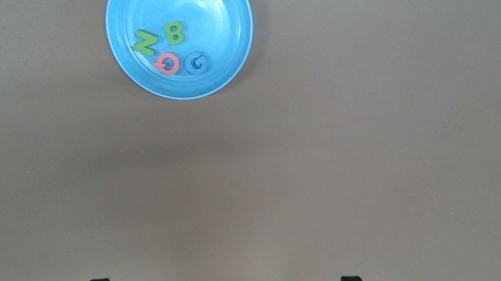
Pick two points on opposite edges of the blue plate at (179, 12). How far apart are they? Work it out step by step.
Actual size ≈ 19.5 cm
Edge pixels: (106, 24), (252, 24)
Size in the image = 252 - 106 = 146 px
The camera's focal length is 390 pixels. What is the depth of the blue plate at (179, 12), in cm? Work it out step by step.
Depth = focal length × actual size / size in the image = 390 × 19.5 / 146 = 52.1 cm
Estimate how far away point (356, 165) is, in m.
0.611
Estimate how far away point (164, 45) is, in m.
0.549
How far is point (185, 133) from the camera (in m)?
0.594
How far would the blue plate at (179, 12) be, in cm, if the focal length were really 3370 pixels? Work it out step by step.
Depth = focal length × actual size / size in the image = 3370 × 19.5 / 146 = 450.1 cm
